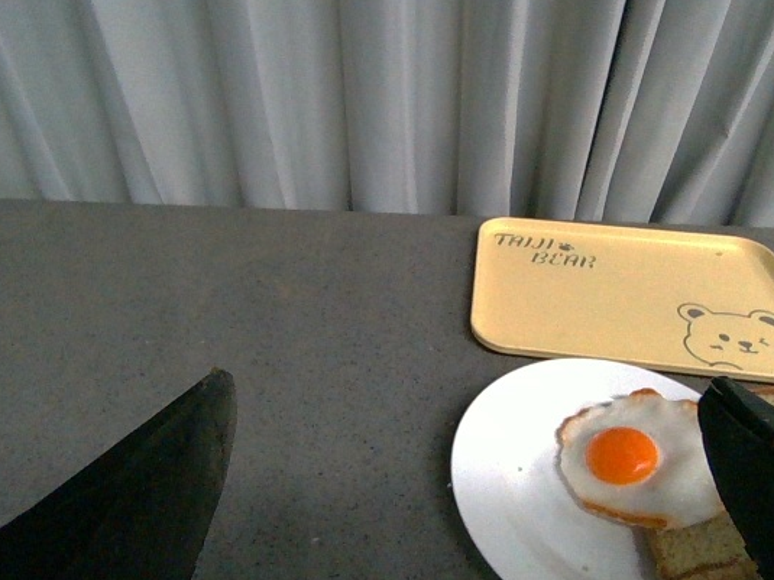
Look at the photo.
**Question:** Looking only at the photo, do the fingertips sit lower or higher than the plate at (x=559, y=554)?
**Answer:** higher

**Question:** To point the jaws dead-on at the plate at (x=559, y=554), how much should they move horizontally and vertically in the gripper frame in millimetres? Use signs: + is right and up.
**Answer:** [76, -238]

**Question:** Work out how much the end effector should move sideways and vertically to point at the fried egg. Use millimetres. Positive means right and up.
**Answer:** [126, -201]

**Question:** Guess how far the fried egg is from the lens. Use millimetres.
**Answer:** 350

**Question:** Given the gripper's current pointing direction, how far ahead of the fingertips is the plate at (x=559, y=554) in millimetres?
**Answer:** 127

